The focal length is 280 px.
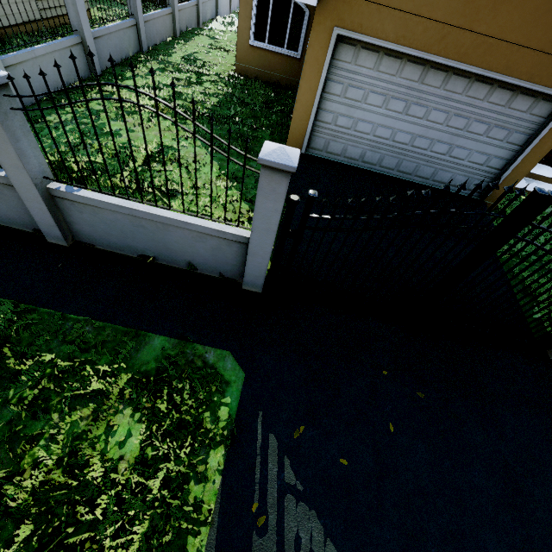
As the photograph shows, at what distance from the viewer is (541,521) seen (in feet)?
11.5

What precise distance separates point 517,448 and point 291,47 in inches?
521

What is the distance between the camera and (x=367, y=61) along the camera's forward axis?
19.1 feet

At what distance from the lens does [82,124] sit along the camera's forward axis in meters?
6.96

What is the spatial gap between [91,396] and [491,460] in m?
5.43

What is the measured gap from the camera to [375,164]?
7.39 m

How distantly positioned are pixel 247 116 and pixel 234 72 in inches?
161

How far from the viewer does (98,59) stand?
8922mm

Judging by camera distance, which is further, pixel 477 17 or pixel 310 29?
pixel 310 29

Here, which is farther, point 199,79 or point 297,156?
point 199,79

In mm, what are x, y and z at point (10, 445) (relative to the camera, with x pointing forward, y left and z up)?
(3047, 2928, -1871)

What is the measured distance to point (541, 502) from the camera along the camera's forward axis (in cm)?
365

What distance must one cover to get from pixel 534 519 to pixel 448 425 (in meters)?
1.30

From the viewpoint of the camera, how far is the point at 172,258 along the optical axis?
15.5 ft

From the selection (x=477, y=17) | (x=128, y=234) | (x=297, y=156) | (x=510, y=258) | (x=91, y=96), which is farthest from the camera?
(x=91, y=96)

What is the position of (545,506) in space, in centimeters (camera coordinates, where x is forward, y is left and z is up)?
(363, -354, -303)

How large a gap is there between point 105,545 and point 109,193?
408 centimetres

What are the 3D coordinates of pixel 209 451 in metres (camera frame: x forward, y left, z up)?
(3.34, 0.81, -2.12)

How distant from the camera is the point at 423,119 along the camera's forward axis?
6438 mm

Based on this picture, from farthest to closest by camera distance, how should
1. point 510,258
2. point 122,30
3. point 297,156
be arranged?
point 122,30 > point 510,258 > point 297,156

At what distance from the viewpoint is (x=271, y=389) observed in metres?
3.89

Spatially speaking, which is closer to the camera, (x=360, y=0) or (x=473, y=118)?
(x=360, y=0)

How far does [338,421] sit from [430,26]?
7.14 meters
